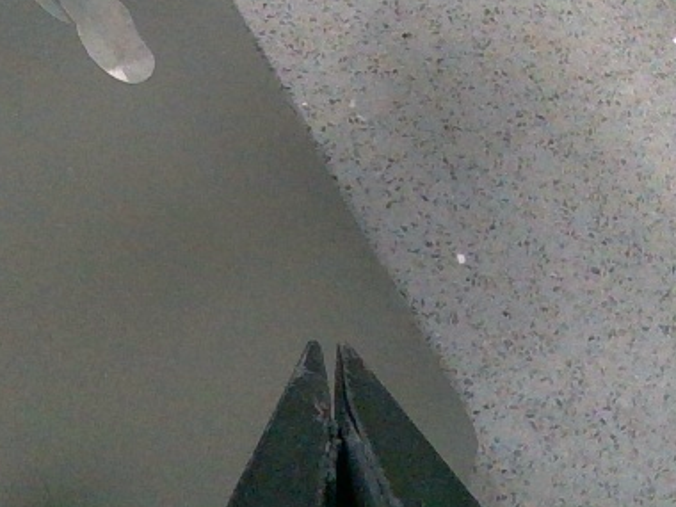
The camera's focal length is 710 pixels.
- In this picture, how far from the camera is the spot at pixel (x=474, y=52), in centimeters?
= 30.7
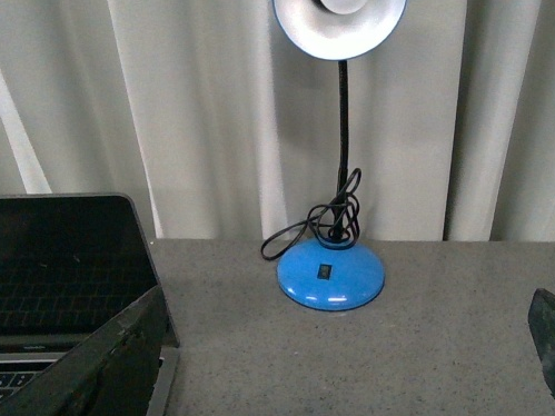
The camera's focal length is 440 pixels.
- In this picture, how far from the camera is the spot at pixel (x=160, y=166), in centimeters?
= 60.4
